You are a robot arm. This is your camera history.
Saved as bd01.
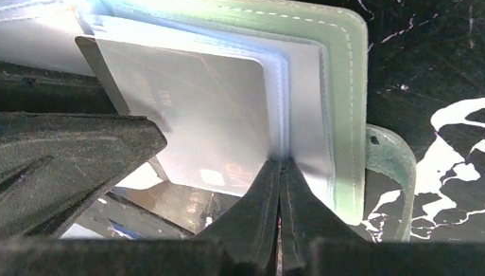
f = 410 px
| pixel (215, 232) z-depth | 8.4 cm |
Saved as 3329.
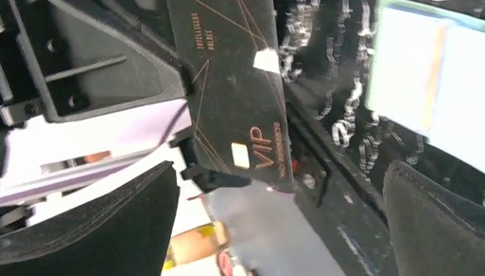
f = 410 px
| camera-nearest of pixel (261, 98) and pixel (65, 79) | pixel (261, 98) |
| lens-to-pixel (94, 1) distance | 20.0 cm |
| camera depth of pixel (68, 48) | 21.0 cm |
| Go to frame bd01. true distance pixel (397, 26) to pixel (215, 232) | 5.8 cm |
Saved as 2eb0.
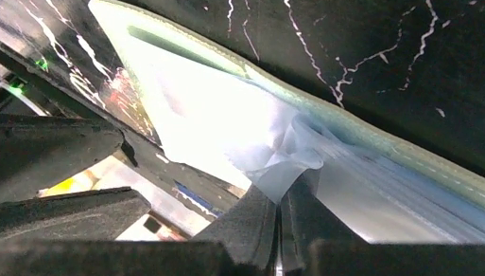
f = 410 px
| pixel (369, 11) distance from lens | 7.0 cm |
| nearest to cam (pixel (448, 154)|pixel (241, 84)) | pixel (448, 154) |
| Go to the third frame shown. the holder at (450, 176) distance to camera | 8.9 cm |
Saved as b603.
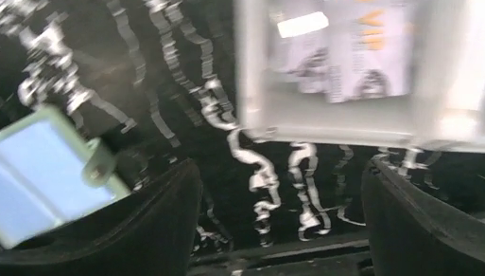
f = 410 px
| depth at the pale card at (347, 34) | 25.5 cm |
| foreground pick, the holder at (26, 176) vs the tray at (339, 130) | the tray |
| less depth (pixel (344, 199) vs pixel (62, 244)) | pixel (62, 244) |
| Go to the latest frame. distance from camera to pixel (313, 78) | 27.8 cm |
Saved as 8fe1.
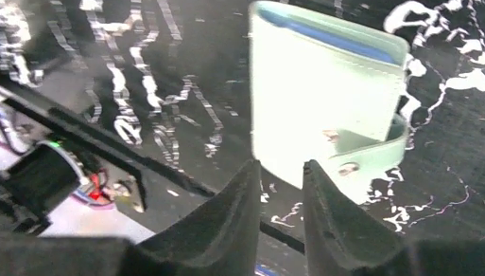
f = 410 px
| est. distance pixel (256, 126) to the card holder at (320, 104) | 5.8 cm |
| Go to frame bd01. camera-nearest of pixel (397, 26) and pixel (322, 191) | pixel (397, 26) |
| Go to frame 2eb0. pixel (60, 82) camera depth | 29.6 cm |
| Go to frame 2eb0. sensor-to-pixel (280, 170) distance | 12.5 cm |
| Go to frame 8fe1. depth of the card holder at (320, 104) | 20.8 cm |
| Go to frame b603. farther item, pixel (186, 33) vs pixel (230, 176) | pixel (230, 176) |
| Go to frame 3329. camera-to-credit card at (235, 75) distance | 16.2 cm |
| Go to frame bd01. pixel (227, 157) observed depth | 15.0 cm |
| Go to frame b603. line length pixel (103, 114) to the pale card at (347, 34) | 20.4 cm |
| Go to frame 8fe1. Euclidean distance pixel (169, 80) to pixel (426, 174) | 17.4 cm |
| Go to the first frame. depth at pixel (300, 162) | 13.7 cm |
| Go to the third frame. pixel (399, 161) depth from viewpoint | 9.7 cm |
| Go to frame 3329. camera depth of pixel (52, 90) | 21.0 cm |
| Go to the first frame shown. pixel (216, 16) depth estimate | 10.1 cm |
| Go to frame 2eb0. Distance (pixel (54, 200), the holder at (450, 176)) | 11.1 cm |
